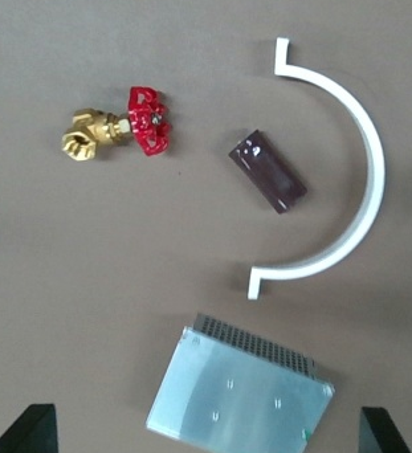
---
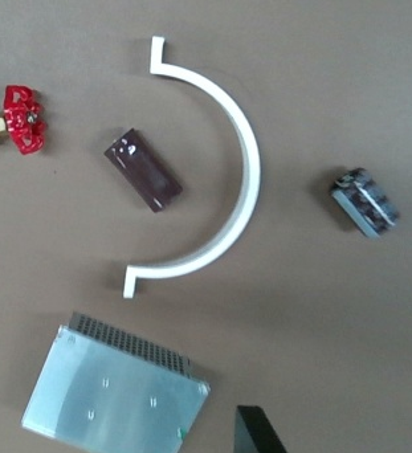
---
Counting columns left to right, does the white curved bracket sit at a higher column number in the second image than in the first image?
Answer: No
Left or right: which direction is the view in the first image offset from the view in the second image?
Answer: Left
